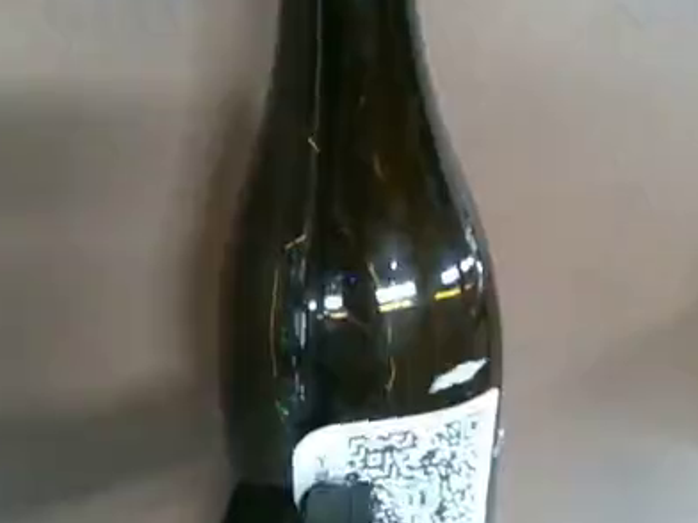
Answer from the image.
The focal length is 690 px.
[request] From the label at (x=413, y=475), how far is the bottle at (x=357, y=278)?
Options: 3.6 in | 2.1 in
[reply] 2.1 in
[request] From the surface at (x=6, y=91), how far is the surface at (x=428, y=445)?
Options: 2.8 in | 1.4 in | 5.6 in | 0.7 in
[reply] 5.6 in
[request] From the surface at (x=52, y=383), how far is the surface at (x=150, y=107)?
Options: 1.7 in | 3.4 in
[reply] 3.4 in
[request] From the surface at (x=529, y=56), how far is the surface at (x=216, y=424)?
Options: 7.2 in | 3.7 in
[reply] 7.2 in
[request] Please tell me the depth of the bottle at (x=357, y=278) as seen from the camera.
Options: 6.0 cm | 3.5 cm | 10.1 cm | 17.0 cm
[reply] 17.0 cm
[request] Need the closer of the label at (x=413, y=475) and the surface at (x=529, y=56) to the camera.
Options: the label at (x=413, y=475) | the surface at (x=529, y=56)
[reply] the label at (x=413, y=475)
